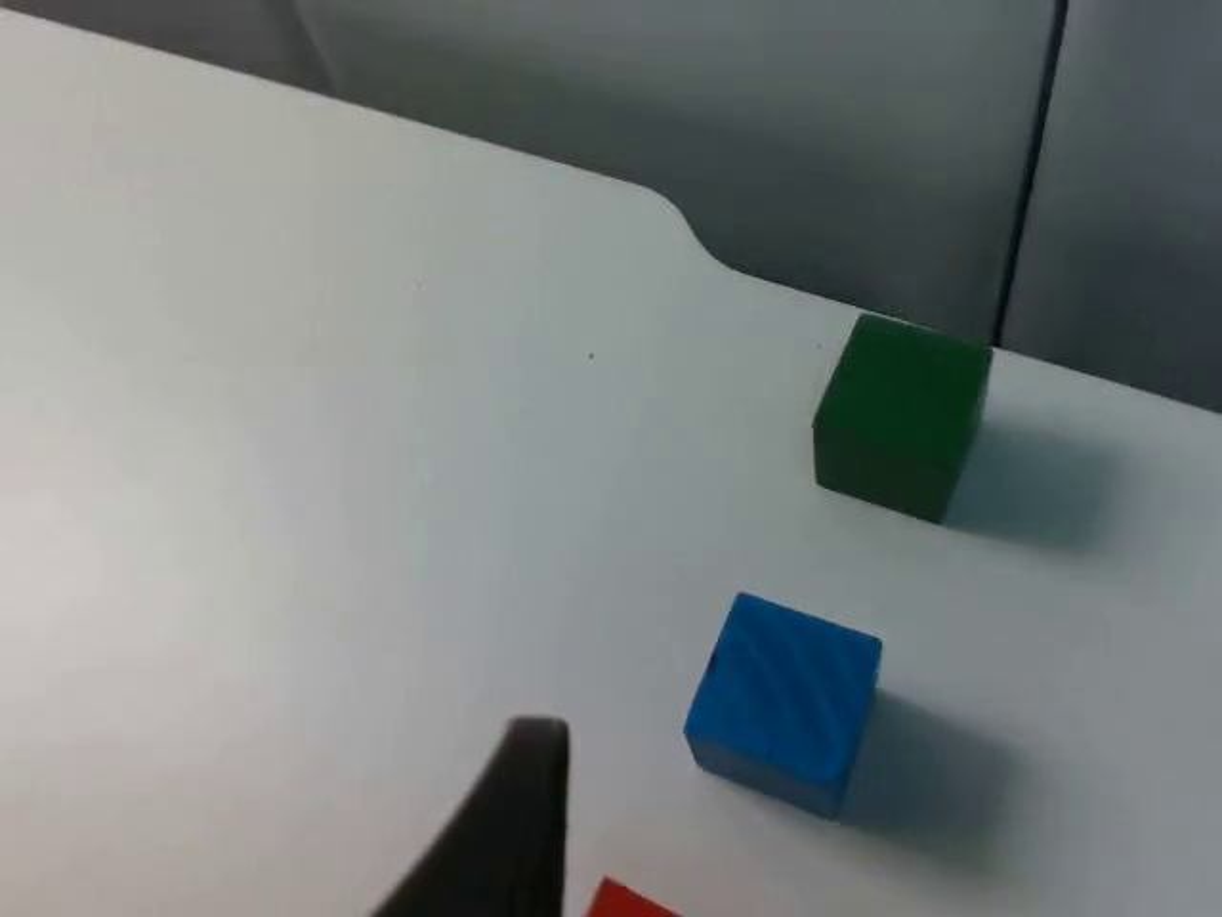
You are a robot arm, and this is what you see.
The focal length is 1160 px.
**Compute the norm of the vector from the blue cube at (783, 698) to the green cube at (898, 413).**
About 113 millimetres

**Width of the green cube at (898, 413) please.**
About 53 millimetres

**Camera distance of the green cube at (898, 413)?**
About 410 millimetres

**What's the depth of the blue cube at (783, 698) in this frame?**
About 363 millimetres

